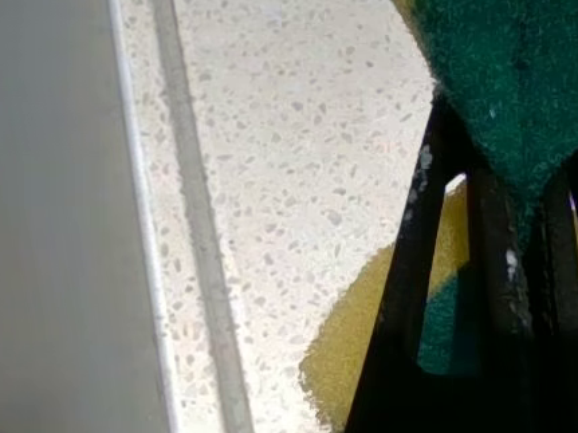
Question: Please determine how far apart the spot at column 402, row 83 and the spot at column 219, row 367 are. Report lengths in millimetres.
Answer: 136 mm

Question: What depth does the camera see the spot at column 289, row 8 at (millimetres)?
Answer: 383 mm

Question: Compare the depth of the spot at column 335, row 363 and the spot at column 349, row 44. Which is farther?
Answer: the spot at column 349, row 44

